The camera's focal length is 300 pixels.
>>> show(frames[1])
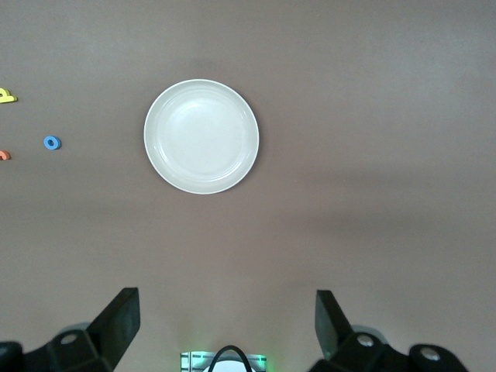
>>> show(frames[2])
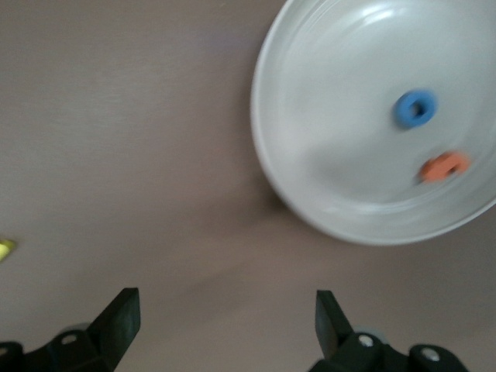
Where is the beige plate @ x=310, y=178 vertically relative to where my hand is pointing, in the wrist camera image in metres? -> Moving 0.059 m up aligns it.
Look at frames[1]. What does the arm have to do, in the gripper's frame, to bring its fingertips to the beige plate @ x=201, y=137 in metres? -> 0.071 m to the left, 0.106 m up and 0.388 m forward in the gripper frame.
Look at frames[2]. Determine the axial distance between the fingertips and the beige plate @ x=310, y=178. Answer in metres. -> Looks like 0.067 m.
